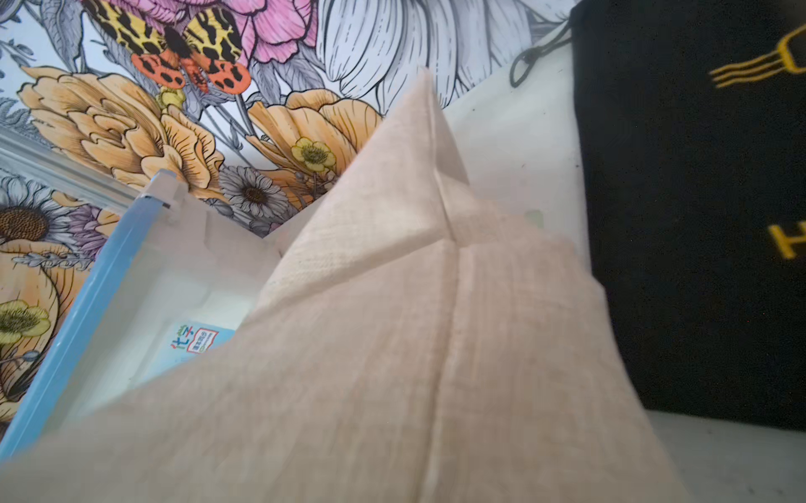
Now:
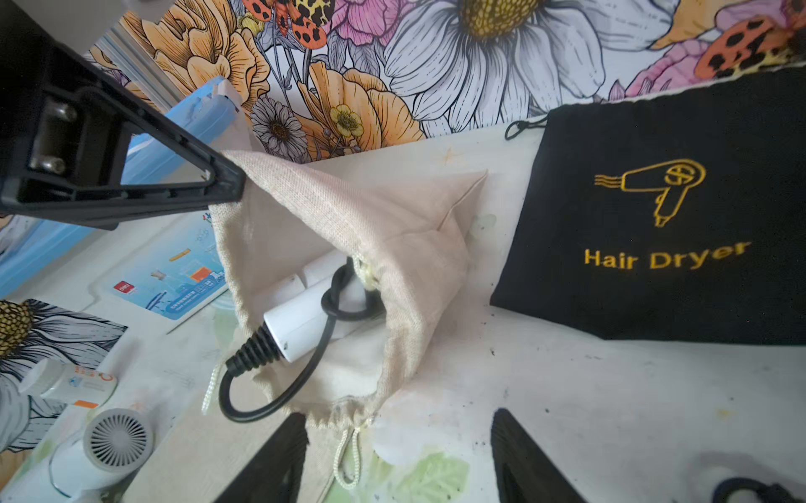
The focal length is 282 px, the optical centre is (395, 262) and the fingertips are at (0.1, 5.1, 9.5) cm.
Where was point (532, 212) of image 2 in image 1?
[605, 187]
